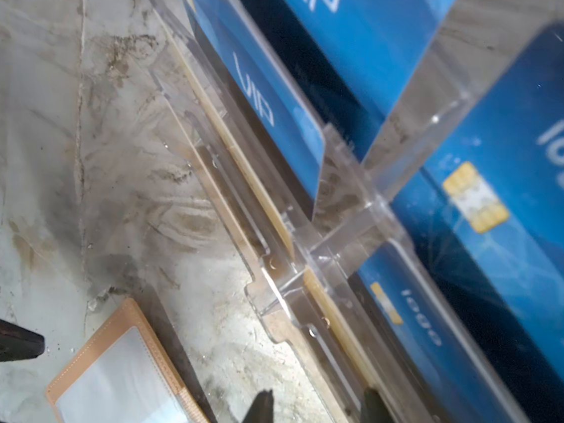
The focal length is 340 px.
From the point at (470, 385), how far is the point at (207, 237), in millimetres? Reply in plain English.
The point at (470, 385) and the point at (207, 237) are 156 millimetres apart.
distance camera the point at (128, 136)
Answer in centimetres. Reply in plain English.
In camera coordinates, the point at (128, 136) has a depth of 22.4 centimetres.
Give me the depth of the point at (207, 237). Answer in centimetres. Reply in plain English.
Seen from the camera, the point at (207, 237) lies at a depth of 19.4 centimetres.
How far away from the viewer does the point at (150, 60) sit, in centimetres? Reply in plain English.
In this image, the depth of the point at (150, 60) is roughly 21.7 centimetres.
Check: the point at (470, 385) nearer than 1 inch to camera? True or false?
false
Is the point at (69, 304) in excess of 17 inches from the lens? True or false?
false
